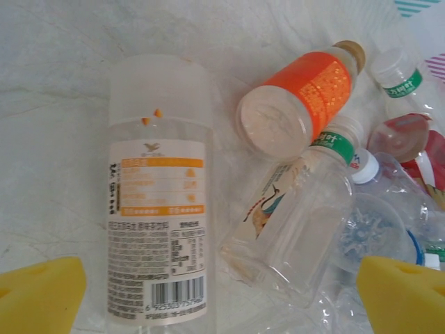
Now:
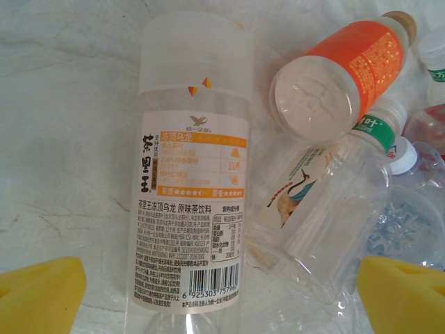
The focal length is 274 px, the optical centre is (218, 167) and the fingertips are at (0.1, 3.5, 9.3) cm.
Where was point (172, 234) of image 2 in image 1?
[134, 250]
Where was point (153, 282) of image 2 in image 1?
[120, 297]
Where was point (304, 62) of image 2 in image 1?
[262, 91]
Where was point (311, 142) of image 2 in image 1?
[278, 160]
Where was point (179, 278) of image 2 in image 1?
[141, 291]
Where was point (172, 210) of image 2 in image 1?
[133, 228]
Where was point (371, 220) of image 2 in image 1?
[341, 227]
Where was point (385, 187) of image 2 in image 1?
[349, 195]
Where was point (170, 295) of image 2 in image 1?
[135, 308]
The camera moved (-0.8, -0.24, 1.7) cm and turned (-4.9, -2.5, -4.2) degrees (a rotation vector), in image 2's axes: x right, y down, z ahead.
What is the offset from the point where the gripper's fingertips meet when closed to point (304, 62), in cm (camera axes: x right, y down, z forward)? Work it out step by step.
Match in image 1: (262, 91)
Lens distortion: small
Corrected for the turn = (262, 91) rotated by (4.9, 2.5, 4.2) degrees = (282, 68)
Disparity in x = 282 - 304 = -22 px
Pixels from centre = 282 - 218 = 64 px
Depth = (focal length × move right - pixels from centre × move ahead) / disparity = (274 × (-0.8) - 64 × 1.7) / (-22) = (-219.2 - 108.8) / (-22) = -328 / (-22) = 14.9 cm
Right of the camera = (x - centre x) × depth / focal length = (304 - 218) × 14.9 / 274 = 4.7 cm
Down from the camera = (y - centre y) × depth / focal length = (62 - 167) × 14.9 / 274 = -5.7 cm
Offset = (right, down, depth) - fingertips = (4.7, -5.7, 14.9) - (0.1, 3.5, 9.3) = (4.6, -9.2, 5.6) cm
Would closing now pinch that exact spot? no
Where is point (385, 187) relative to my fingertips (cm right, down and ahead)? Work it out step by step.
Match in image 1: (349, 195)
Lens distortion: small
Corrected for the turn = (349, 195) rotated by (4.9, 2.5, 4.2) degrees = (361, 182)
Disparity in x = 361 - 385 = -24 px
Pixels from centre = 361 - 218 = 143 px
Depth = (focal length × move right - pixels from centre × move ahead) / disparity = (274 × (-0.8) - 143 × 1.7) / (-24) = (-219.2 - 243.1) / (-24) = -462.3 / (-24) = 19.3 cm
Right of the camera = (x - centre x) × depth / focal length = (385 - 218) × 19.3 / 274 = 11.8 cm
Down from the camera = (y - centre y) × depth / focal length = (187 - 167) × 19.3 / 274 = 1.4 cm
Offset = (right, down, depth) - fingertips = (11.8, 1.4, 19.3) - (0.1, 3.5, 9.3) = (11.7, -2.1, 10.0) cm
Would closing now pinch that exact spot? no
